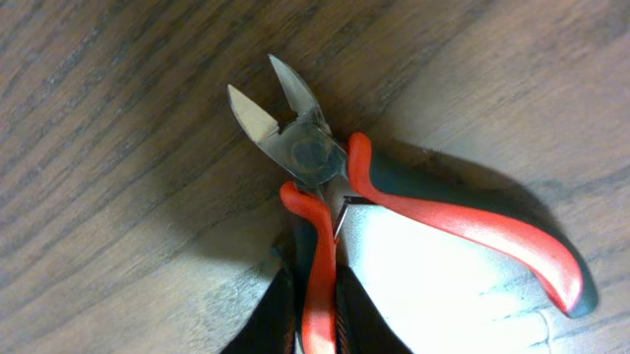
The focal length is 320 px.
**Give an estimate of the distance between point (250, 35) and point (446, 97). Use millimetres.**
47 millimetres

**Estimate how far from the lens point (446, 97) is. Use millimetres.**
75 millimetres

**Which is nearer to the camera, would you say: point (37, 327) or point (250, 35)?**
point (250, 35)

